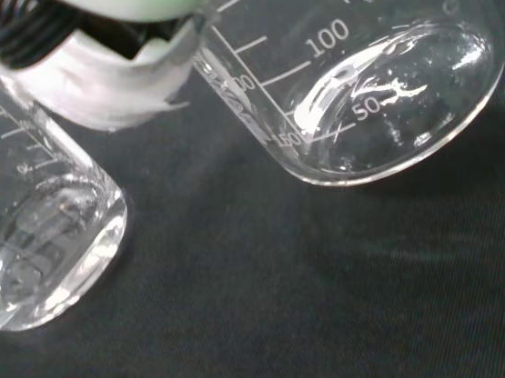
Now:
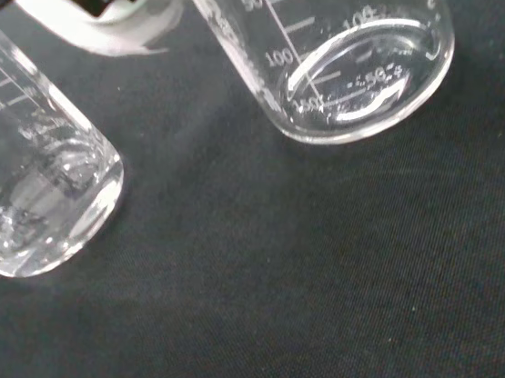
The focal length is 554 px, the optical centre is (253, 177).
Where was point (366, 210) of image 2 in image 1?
[411, 282]
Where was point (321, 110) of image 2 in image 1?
moved
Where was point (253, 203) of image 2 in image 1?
[274, 261]
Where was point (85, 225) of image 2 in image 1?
[81, 276]
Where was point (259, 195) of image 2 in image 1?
[282, 253]
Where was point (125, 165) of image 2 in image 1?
[129, 207]
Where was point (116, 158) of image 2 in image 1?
[117, 195]
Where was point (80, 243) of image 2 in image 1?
[75, 296]
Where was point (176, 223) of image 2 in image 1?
[184, 279]
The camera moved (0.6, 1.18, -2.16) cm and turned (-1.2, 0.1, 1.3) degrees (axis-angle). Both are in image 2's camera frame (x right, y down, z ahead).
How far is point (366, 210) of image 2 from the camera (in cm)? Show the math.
Same point in image 1: (411, 282)
Lens distortion: small
Corrected for the turn = (411, 282) rotated by (1.2, -0.1, -1.3) degrees = (412, 266)
Disparity in y = 266 - 210 = 56 px
Pixels from centre = 266 - 177 = 89 px
Depth = (focal length · move down - pixels from centre · move ahead) / disparity = (554 · 1.18 - 89 · (-2.16)) / 56 = (653.72 - (-192.24)) / 56 = 845.96 / 56 = 15.1 cm
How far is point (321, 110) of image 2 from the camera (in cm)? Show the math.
Same point in image 1: it moved, so can't triangulate
Estimated depth ≈ 17.1 cm
